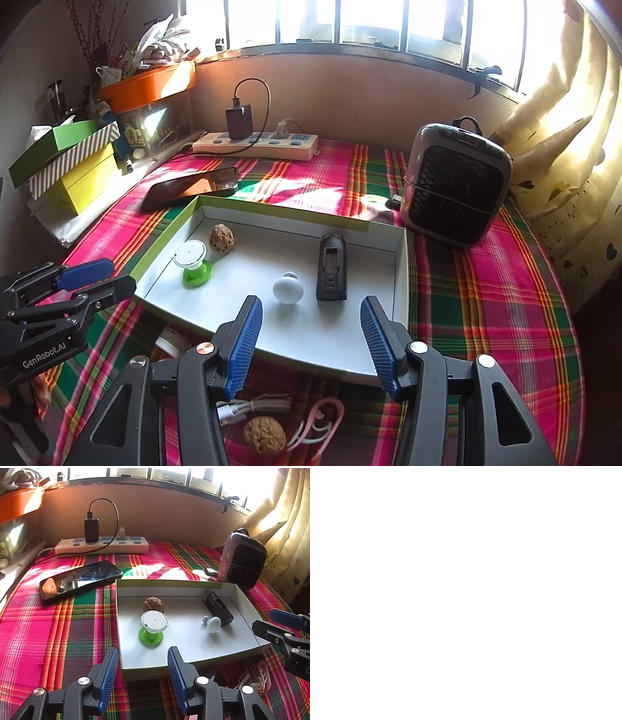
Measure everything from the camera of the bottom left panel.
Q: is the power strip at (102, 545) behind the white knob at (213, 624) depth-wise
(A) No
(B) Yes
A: (B) Yes
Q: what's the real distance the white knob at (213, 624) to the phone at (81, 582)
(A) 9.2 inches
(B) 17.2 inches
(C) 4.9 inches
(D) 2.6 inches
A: (A) 9.2 inches
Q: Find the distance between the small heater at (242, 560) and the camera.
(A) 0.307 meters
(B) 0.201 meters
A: (A) 0.307 meters
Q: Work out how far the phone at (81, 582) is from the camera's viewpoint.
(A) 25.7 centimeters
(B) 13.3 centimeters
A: (A) 25.7 centimeters
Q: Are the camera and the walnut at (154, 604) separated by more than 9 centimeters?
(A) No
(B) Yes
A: (B) Yes
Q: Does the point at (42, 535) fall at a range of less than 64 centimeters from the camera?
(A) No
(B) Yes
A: (B) Yes
